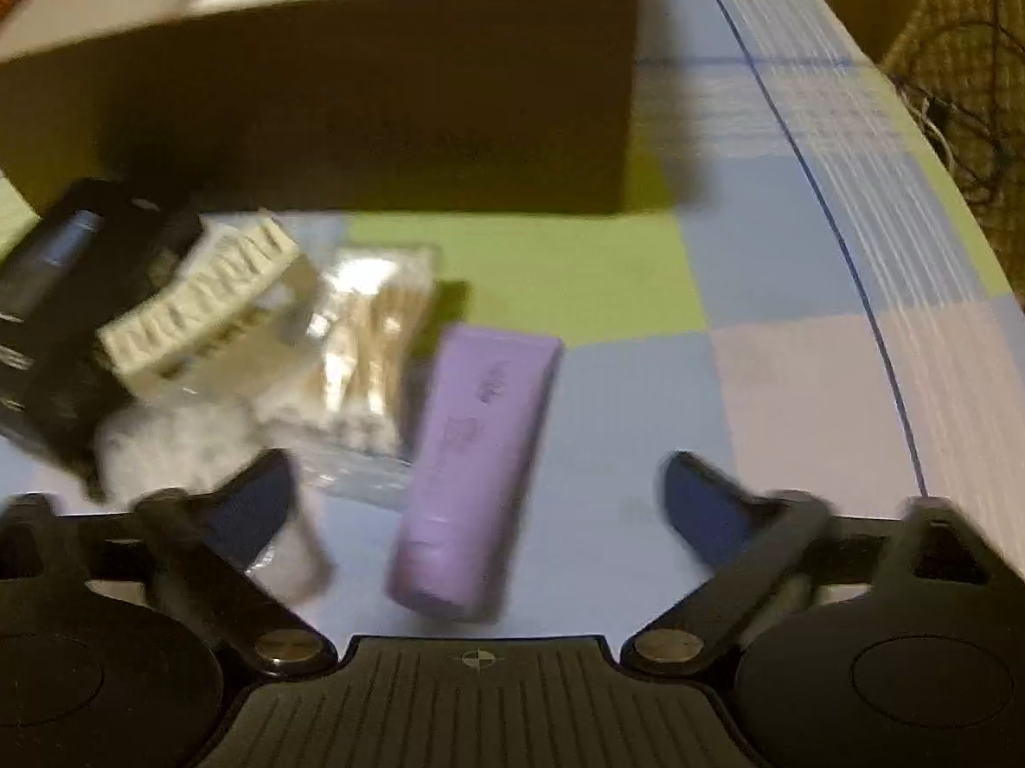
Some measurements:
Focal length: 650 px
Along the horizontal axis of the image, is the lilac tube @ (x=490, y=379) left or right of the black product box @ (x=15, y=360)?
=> right
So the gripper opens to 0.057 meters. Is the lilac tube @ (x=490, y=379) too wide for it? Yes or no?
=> no
